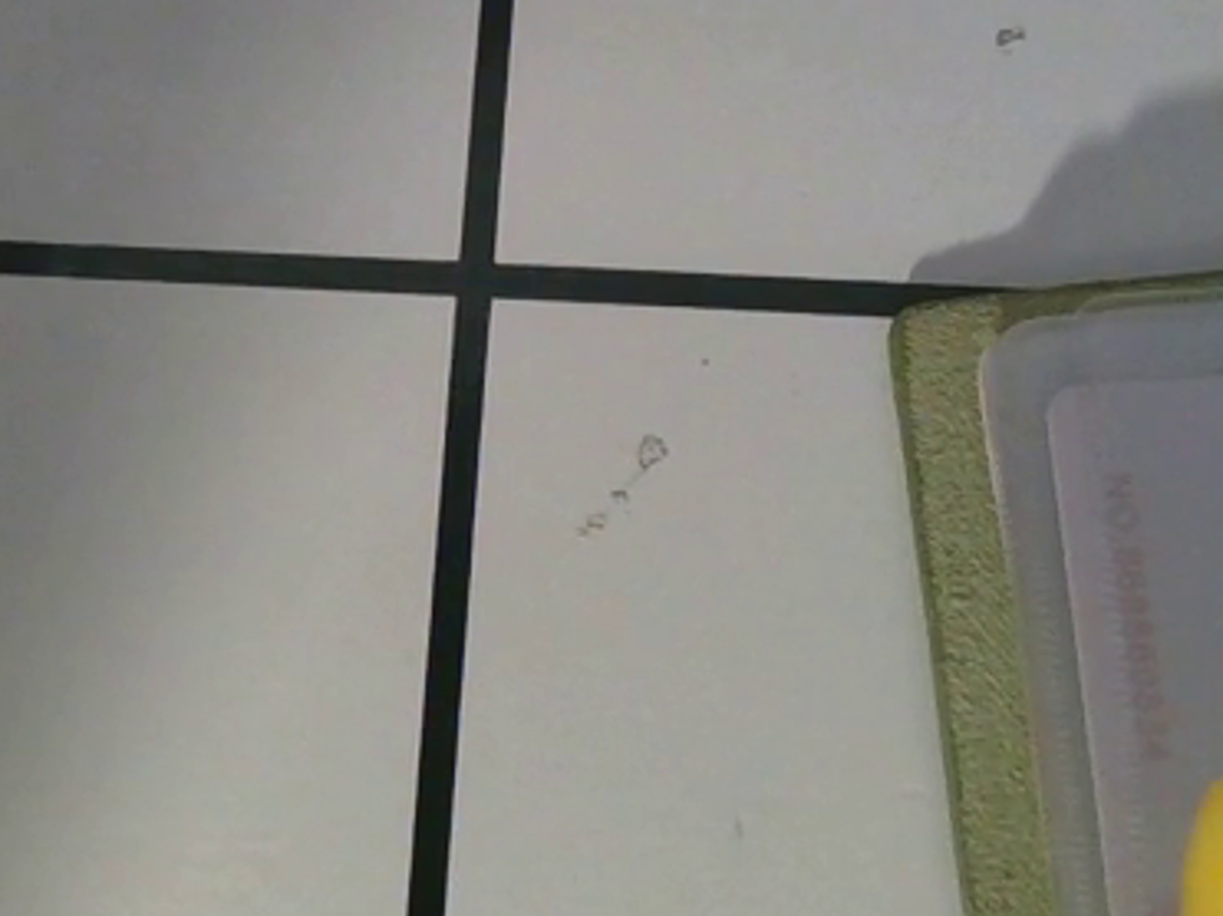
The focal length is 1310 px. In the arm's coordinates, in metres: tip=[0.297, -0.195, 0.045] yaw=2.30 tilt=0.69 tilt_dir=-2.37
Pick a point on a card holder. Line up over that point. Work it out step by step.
Card holder: at (970, 690)
Going straight down, the gripper lands at: (548, 791)
Offset right in the picture ≈ 0.043 m
Offset up in the picture ≈ 0.010 m
Picture right, in the arm's axes = (cos(yaw), sin(yaw)) = (cos(2.30), sin(2.30)) = (-0.666, 0.746)
Picture up, in the arm's axes = (-sin(yaw), cos(yaw)) = (-0.746, -0.666)
Move = offset right * picture right + offset up * picture up = 0.043 * (-0.666, 0.746) + 0.010 * (-0.746, -0.666) = (-0.036, 0.025) m
Target = tip + move = (0.297, -0.195) + (-0.036, 0.025) = (0.261, -0.170) m
Distance to move = sqrt((-0.036)^2 + 0.025^2) = 0.044 m
Lined up before the move (within 0.02 m)? 0.044 >= 0.02, so no
